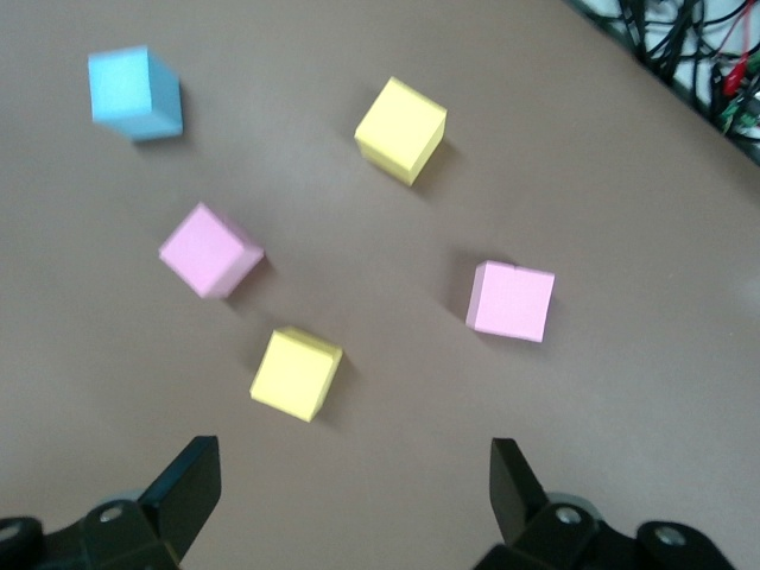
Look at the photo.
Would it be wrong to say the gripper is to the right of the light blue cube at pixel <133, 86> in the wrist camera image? no
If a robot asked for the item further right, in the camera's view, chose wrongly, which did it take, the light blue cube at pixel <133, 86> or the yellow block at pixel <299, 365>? the light blue cube
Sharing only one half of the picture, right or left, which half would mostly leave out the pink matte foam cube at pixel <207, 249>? right
